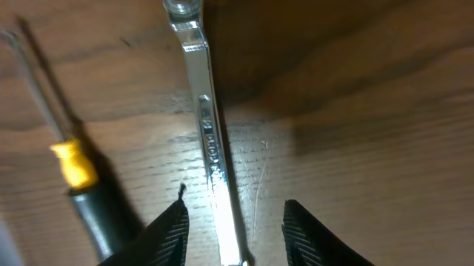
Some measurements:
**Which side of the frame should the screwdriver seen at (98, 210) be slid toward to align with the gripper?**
right

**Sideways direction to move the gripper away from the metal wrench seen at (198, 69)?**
right

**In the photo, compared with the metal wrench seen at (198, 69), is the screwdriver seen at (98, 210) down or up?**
down

